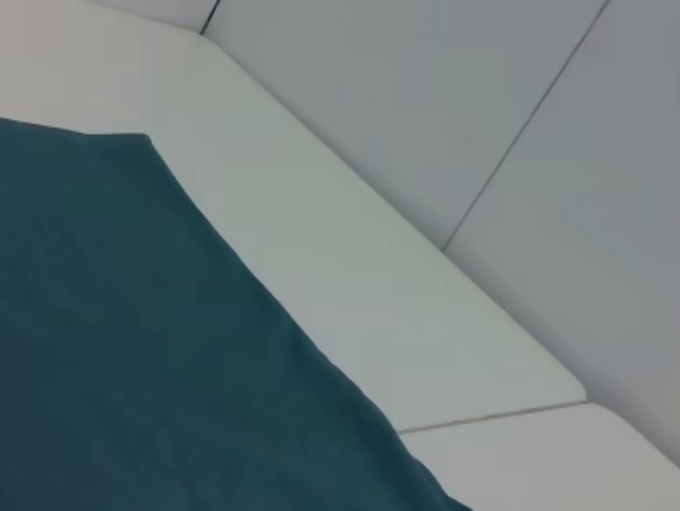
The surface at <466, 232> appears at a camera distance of 0.944 m.
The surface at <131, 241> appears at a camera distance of 0.649 m.
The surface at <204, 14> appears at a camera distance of 1.126 m.
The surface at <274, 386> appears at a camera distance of 0.595 m.
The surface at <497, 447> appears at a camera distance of 0.687 m.
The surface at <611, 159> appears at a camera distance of 0.862 m.
